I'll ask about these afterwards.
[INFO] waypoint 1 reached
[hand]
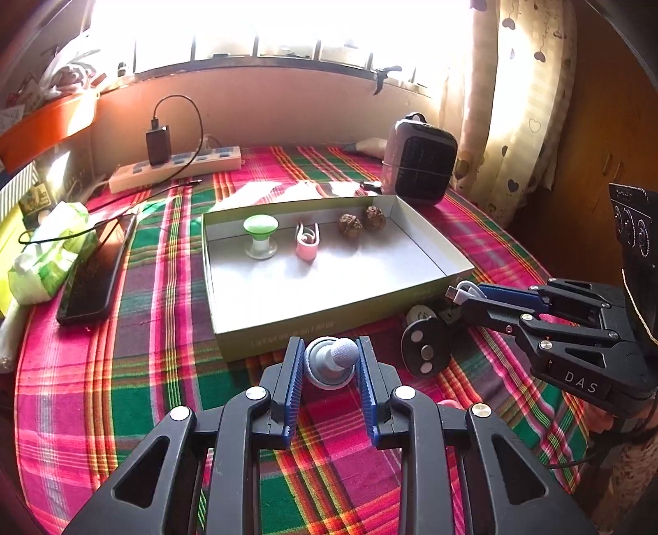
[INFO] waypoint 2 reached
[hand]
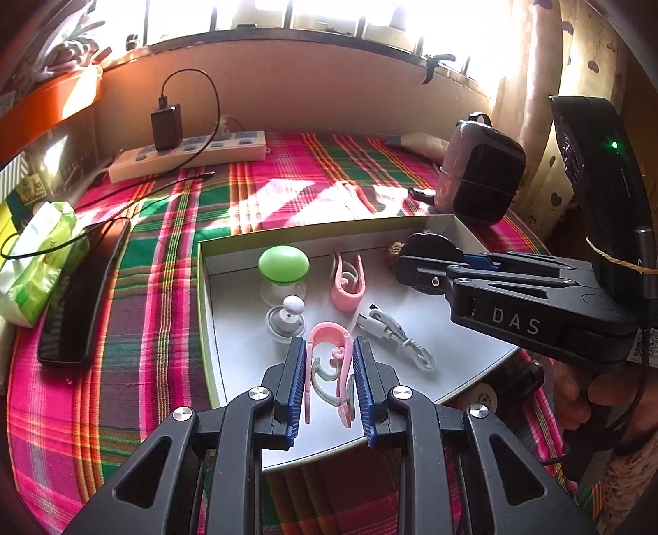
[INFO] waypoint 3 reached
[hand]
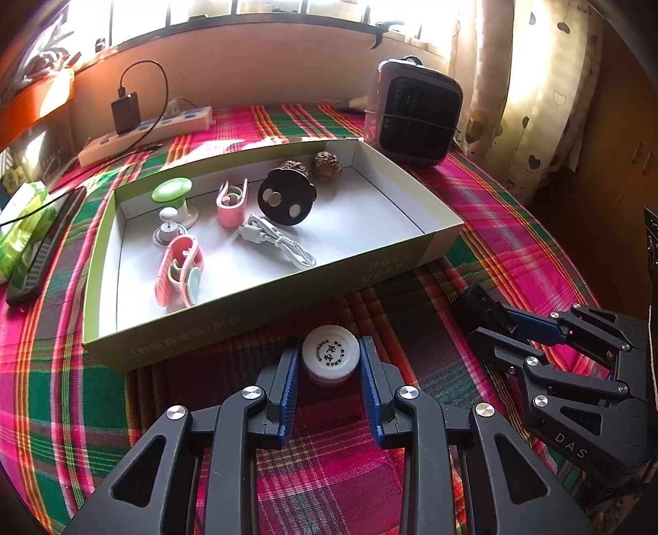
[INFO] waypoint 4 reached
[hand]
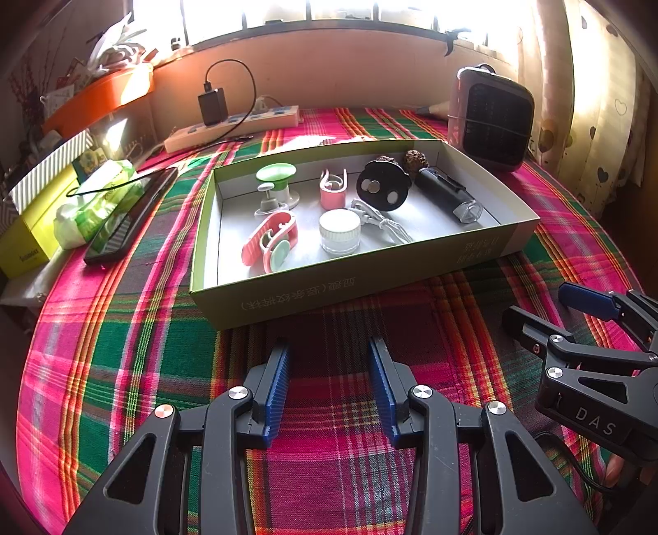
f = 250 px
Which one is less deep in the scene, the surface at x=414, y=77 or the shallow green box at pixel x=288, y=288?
shallow green box at pixel x=288, y=288
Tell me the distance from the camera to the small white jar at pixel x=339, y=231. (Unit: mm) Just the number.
155
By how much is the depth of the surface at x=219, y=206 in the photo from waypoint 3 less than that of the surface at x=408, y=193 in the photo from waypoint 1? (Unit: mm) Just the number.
197
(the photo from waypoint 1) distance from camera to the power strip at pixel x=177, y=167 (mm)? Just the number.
339
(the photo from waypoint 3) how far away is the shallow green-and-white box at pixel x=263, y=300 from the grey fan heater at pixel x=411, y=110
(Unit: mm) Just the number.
263
